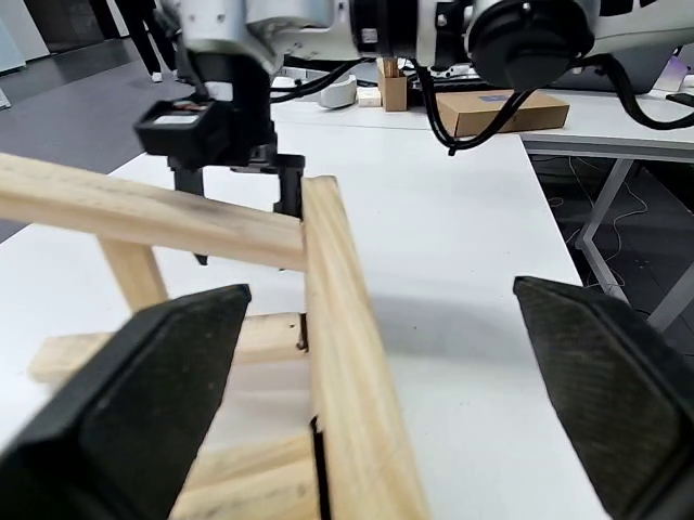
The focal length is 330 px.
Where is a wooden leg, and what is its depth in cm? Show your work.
Position in the image: (131, 260)
Edges: (115, 276), (154, 259)
Size in pixels = sqrt((154 - 115)**2 + (276 - 259)**2) = 43 px
Real size ~ 2.6 cm
Depth = focal length * real size / size in pixels = 330 * 2.6 / 43 = 20.0 cm
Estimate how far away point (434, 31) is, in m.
0.215
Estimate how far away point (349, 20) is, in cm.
21.0
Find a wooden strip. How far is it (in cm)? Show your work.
Position in the image: (249, 238)
Edges: (145, 244), (156, 188)
Size in pixels = sqrt((156 - 145)**2 + (244 - 188)**2) = 57 px
Real size ~ 3.3 cm
Depth = focal length * real size / size in pixels = 330 * 3.3 / 57 = 19.1 cm
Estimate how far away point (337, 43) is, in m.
0.221
